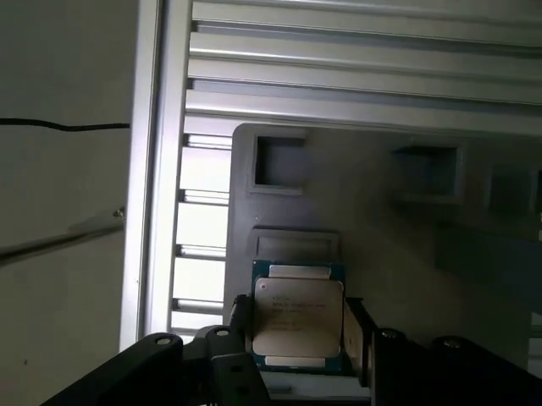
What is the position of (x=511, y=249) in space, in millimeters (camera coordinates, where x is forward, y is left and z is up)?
(155, -112, -20)

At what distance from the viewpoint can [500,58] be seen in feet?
0.763

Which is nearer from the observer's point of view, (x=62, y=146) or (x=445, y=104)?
(x=445, y=104)

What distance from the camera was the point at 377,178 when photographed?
0.757 feet

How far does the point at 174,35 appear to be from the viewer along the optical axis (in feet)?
0.768

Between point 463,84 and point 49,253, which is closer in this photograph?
point 463,84

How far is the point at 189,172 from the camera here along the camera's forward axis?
0.238 m

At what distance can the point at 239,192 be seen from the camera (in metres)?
0.231

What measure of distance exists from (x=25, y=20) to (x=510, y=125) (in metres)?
1.356

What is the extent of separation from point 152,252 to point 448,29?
26.3 centimetres

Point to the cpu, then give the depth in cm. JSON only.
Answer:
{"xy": [299, 315], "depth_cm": 15.9}

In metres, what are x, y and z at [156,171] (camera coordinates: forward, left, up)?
(0.241, 0.083, 0.026)

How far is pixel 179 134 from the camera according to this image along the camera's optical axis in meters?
0.237

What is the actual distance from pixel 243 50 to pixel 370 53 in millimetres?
89

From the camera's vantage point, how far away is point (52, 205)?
1.068 metres

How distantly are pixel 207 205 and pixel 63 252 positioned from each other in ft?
3.475

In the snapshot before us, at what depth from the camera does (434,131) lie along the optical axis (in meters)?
0.235
